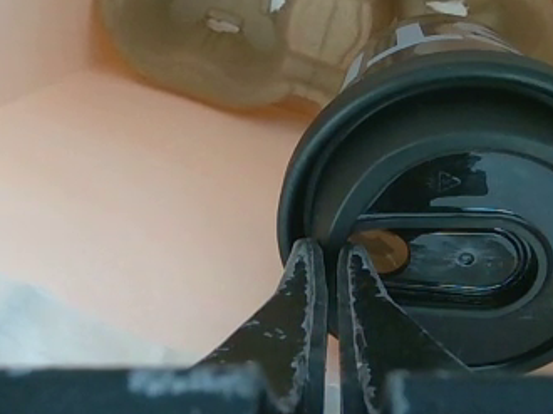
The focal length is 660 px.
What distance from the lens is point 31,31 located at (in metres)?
0.261

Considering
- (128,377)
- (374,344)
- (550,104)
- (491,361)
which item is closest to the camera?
(128,377)

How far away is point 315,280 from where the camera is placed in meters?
0.121

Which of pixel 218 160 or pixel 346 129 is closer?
pixel 346 129

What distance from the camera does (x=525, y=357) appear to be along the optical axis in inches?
6.21

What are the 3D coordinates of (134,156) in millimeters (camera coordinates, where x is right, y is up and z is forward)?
(-54, 20, 257)

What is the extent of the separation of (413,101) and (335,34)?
179mm

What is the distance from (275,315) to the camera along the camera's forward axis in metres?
0.099

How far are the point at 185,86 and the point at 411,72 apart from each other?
0.200m

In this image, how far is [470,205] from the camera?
13.9 centimetres

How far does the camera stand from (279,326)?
9.5cm

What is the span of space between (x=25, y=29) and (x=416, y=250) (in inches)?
7.26

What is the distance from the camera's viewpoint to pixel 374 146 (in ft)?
0.449

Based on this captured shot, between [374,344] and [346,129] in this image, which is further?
[346,129]

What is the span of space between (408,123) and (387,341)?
0.061 meters

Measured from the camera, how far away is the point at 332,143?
14.7 cm

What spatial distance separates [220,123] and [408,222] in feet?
0.590

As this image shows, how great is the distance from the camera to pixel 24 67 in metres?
0.265

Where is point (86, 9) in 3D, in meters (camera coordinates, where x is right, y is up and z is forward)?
(-0.086, 0.090, 0.303)

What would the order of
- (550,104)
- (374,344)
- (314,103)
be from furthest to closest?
(314,103) > (550,104) > (374,344)

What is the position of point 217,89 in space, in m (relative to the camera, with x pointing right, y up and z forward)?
(-0.028, 0.057, 0.319)

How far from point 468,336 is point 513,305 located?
0.014 m
